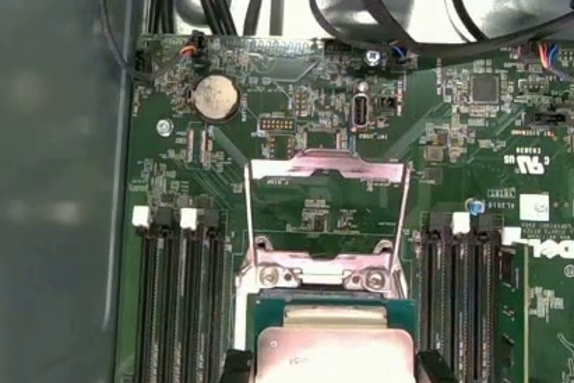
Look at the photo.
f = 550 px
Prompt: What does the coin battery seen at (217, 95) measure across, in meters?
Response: Approx. 0.022 m.

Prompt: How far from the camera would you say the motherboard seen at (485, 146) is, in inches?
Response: Approx. 9.9 in.

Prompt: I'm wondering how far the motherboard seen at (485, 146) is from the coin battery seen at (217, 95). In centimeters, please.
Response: Approx. 12.4 cm.

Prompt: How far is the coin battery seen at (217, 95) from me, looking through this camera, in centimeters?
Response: Approx. 25.1 cm.

